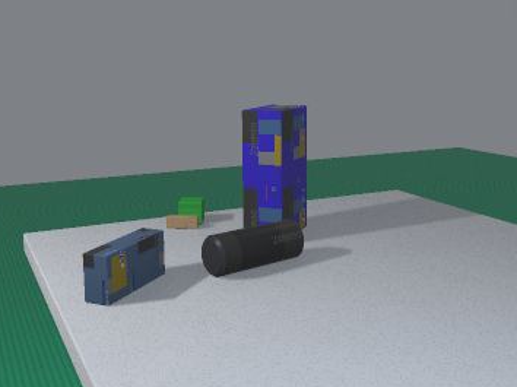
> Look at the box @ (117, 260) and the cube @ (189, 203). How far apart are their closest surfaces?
23 centimetres
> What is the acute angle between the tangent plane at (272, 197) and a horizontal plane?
90°
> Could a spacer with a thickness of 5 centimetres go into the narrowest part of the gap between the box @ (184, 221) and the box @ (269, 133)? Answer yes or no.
Yes
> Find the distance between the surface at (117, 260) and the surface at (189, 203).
34 centimetres
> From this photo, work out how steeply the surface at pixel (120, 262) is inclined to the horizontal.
90°
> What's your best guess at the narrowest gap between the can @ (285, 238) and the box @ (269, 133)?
4 centimetres
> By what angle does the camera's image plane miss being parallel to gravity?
12°
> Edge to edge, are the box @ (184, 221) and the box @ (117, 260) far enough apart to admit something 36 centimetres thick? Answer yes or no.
No
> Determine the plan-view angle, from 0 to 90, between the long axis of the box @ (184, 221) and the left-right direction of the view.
9°
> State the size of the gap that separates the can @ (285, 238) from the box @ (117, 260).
5 centimetres
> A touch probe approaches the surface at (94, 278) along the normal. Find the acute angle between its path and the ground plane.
0°
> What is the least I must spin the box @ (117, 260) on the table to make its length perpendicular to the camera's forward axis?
67°
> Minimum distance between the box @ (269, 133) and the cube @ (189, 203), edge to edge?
10 centimetres
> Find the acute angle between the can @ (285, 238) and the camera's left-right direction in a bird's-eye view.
37°
